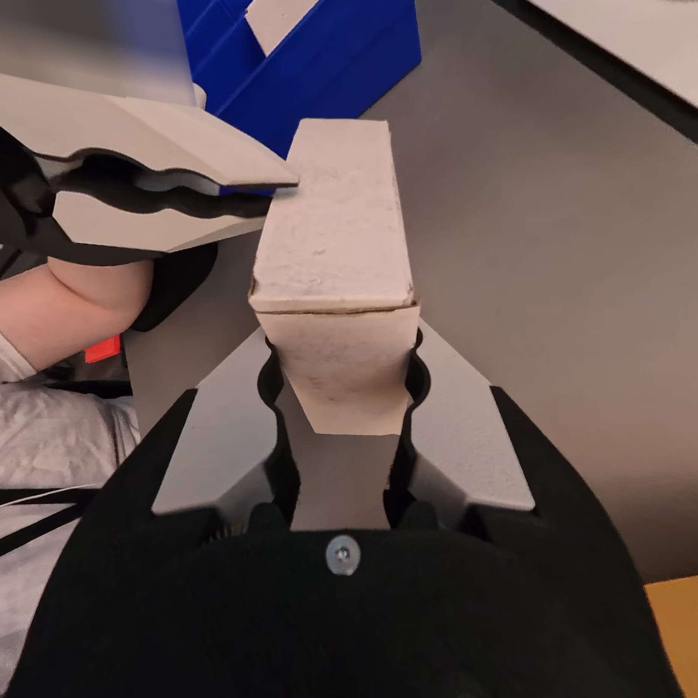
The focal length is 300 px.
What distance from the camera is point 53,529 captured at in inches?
12.88

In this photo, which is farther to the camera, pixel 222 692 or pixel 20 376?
pixel 20 376

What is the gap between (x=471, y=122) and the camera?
0.851 ft

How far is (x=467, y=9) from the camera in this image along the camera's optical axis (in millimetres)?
278

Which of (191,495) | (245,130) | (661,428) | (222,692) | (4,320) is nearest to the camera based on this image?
(222,692)

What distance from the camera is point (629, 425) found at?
7.30 inches

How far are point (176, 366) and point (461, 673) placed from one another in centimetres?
41.1

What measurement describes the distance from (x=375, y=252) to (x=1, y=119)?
12.8cm

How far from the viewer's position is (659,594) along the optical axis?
16.2 cm

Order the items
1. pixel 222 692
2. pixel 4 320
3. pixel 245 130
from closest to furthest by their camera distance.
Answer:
pixel 222 692 < pixel 245 130 < pixel 4 320

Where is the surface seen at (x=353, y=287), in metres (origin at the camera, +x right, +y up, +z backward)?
(0.001, 0.019, -0.093)

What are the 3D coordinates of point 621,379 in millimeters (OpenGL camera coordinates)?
(171, -19, -190)

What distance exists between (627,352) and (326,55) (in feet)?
1.049

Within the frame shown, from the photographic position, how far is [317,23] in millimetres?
227

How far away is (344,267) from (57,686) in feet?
0.323

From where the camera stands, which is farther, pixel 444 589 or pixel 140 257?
pixel 140 257

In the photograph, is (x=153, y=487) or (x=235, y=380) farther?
(x=235, y=380)

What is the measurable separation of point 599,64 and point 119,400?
69.7 centimetres

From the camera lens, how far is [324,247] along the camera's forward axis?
10.3 cm

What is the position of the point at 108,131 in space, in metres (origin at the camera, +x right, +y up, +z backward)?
(-0.078, 0.071, -0.097)

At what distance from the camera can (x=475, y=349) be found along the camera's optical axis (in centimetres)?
23.1

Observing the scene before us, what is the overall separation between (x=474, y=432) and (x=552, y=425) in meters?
0.165

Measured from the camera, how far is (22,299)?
0.334 m
